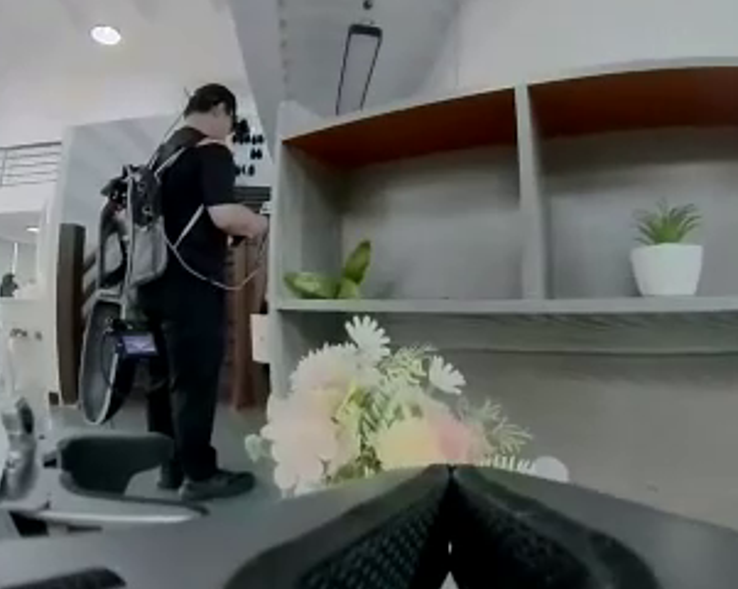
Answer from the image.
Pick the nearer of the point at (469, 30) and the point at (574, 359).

point at (574, 359)

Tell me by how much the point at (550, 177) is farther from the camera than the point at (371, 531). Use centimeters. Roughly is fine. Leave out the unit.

33

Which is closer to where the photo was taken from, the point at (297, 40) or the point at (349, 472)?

point at (349, 472)

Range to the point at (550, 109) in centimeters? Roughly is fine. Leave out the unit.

33

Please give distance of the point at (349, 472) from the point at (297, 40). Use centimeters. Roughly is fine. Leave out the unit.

291

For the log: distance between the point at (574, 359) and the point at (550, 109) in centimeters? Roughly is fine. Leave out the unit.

29

